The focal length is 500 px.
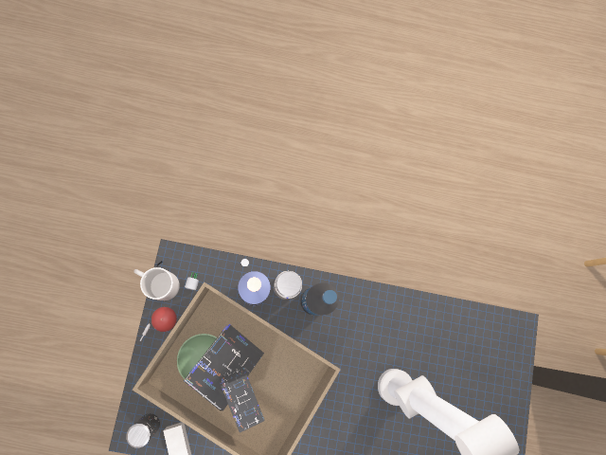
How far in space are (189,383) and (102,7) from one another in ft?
5.937

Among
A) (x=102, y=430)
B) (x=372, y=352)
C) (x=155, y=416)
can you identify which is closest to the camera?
(x=155, y=416)

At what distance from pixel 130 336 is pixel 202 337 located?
2.688 ft

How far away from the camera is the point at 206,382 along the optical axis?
122.3 centimetres

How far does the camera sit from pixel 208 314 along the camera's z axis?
1343 millimetres

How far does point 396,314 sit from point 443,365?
189mm

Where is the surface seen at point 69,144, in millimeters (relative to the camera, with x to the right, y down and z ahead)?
(-983, -349, 2111)

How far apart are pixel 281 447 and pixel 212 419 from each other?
19.3cm

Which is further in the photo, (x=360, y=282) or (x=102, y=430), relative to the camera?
(x=102, y=430)

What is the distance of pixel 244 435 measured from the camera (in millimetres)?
1298

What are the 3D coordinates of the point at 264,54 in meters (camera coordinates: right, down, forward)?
(-0.173, -0.781, 2.266)

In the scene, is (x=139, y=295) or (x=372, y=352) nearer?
(x=372, y=352)

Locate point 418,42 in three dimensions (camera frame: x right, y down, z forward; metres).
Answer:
(0.544, -0.868, 2.350)

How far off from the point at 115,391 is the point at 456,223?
5.184 feet

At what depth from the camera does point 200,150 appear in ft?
7.085

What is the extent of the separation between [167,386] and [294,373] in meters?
0.332

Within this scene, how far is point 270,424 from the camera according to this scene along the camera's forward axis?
1.309m

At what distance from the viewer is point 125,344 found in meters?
1.991

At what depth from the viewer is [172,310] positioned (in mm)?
1306

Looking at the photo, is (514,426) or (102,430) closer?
(514,426)

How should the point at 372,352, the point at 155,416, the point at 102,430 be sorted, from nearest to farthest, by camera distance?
the point at 155,416 → the point at 372,352 → the point at 102,430

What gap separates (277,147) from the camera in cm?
219.4

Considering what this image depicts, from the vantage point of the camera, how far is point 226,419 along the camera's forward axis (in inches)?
51.22
